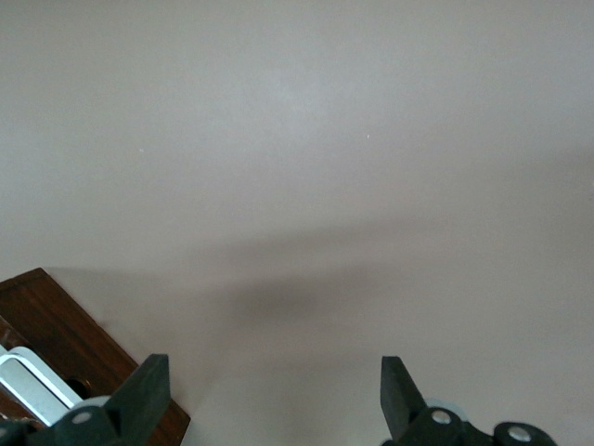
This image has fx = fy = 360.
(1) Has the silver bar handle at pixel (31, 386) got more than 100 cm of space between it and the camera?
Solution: no
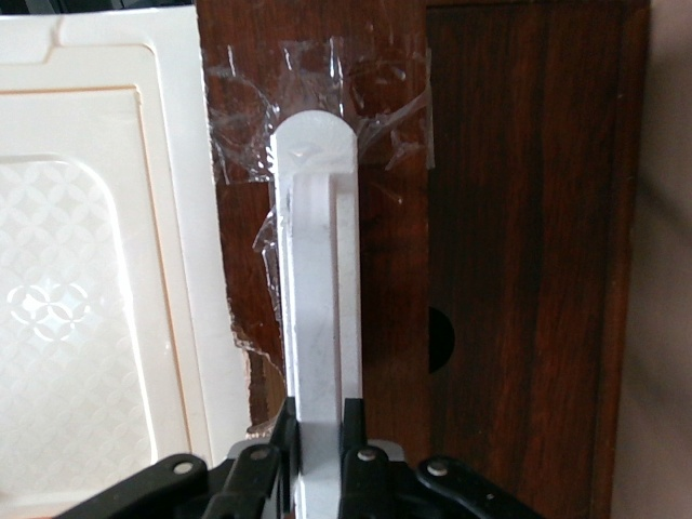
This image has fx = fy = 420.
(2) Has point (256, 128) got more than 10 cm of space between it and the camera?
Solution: yes
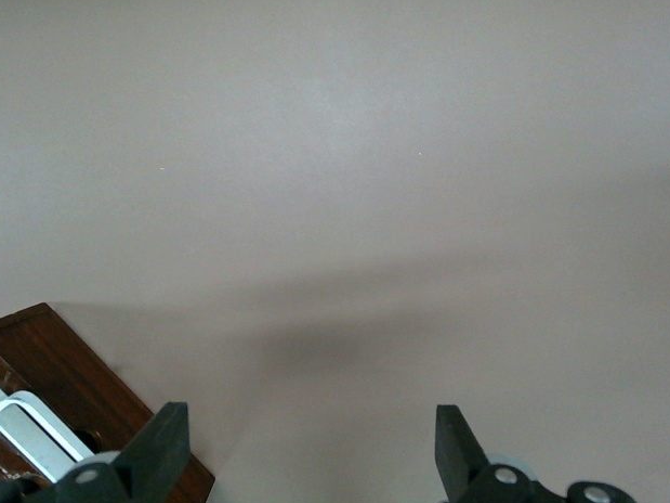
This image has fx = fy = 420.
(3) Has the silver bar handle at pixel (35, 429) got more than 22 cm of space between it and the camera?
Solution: yes
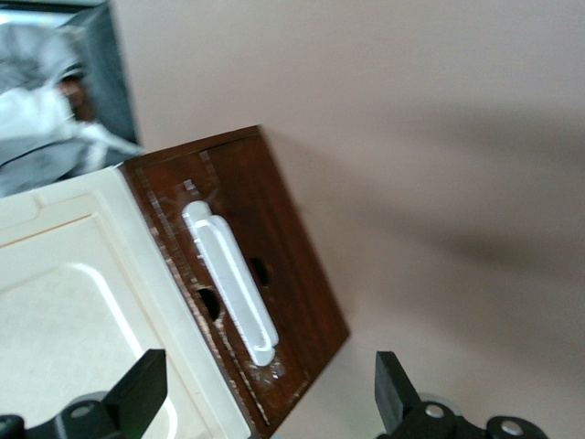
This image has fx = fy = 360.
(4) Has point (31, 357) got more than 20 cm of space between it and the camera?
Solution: yes
